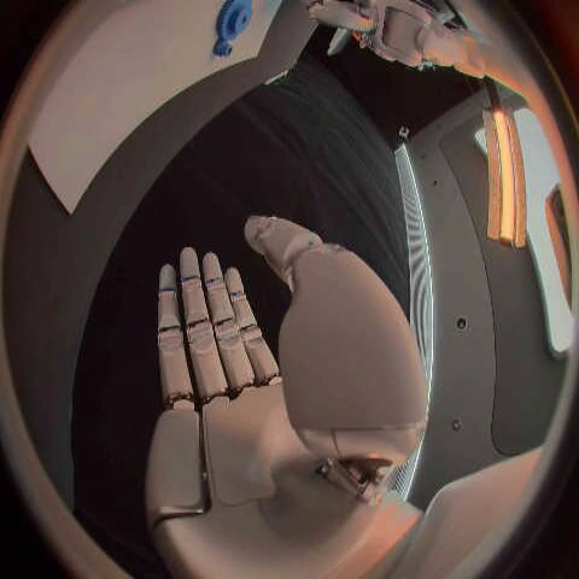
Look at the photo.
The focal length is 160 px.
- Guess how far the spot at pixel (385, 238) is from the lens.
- It's about 1.218 m away.
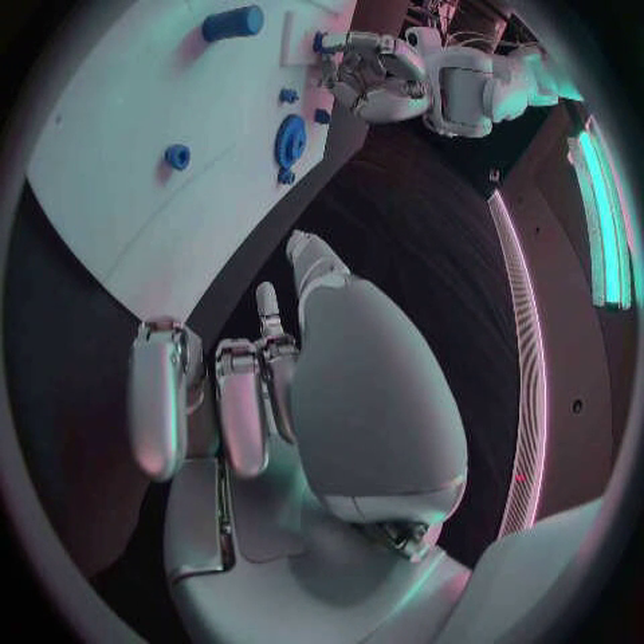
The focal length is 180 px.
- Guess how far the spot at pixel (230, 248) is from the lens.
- It's about 0.219 m away.
